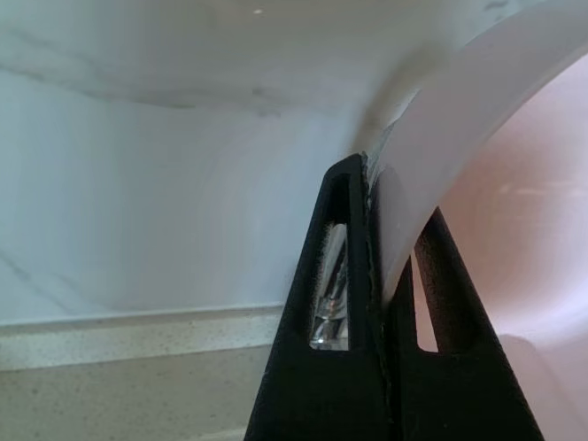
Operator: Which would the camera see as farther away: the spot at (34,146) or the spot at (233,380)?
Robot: spot at (233,380)
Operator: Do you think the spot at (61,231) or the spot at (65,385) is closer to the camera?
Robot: spot at (61,231)
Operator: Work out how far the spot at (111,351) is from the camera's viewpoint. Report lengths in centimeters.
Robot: 50.3
